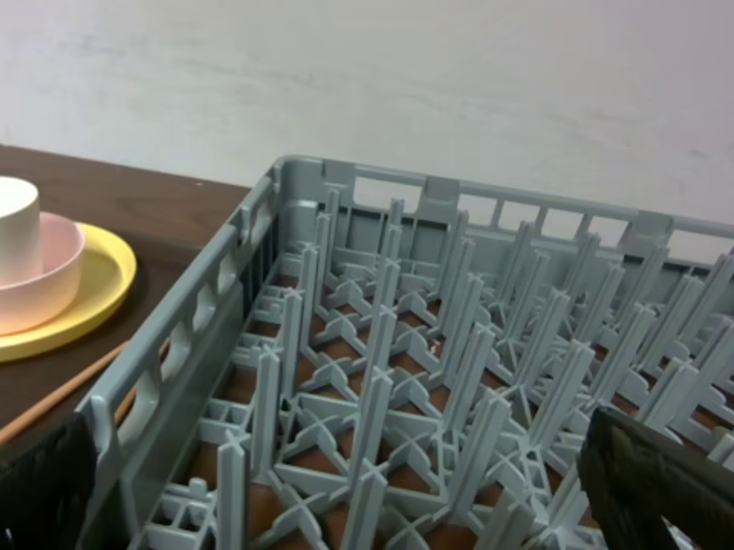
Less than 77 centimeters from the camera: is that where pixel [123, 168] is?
yes
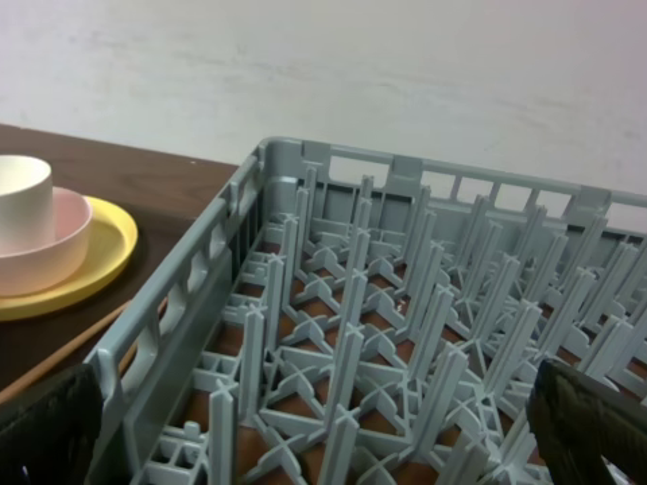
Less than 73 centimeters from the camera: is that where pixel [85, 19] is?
yes
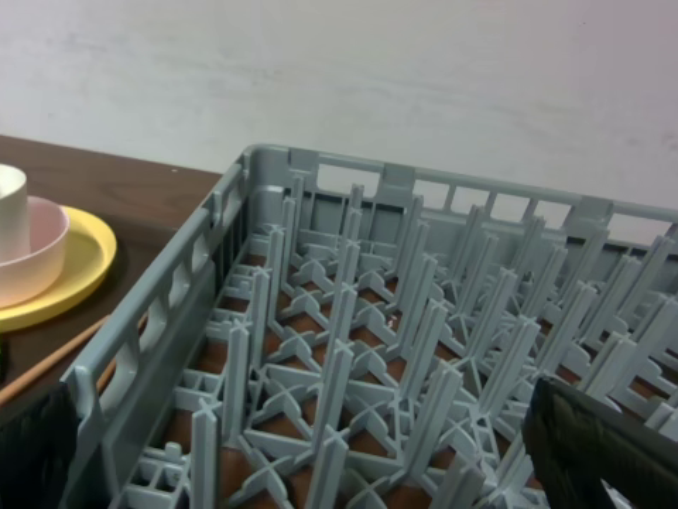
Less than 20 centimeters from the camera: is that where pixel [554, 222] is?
no
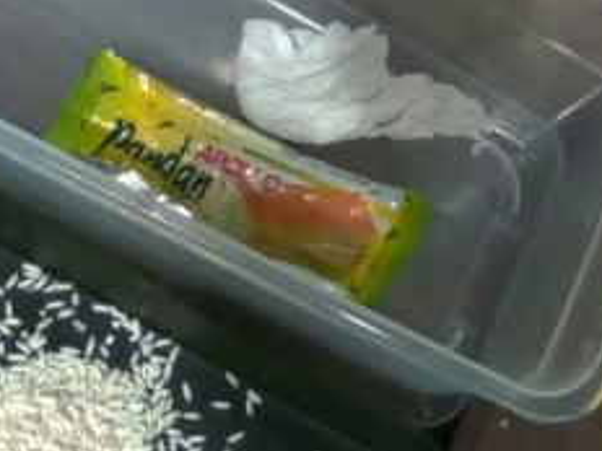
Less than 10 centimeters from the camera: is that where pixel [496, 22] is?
no
